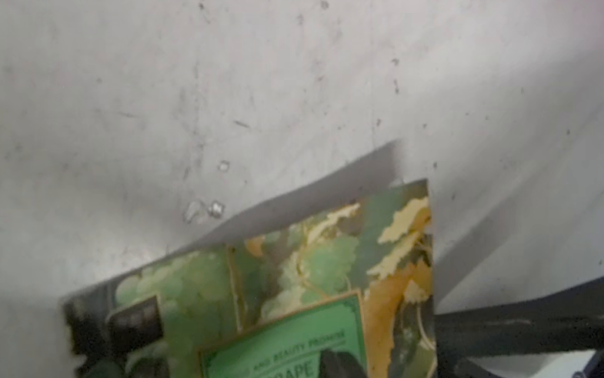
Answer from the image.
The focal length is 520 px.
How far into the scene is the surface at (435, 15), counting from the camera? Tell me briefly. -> It's 11.9 cm away.
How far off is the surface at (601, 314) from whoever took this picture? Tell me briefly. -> The surface at (601, 314) sits about 14.1 cm away.
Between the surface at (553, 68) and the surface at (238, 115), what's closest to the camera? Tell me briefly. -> Pretty sure it's the surface at (238, 115).
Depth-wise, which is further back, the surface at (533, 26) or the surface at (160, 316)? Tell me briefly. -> The surface at (533, 26) is more distant.
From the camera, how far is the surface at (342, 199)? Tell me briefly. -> Looks like 11.9 cm.
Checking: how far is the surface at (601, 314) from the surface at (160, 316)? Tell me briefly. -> ~10.5 cm
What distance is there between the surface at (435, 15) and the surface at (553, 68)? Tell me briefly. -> I get 5.8 cm.
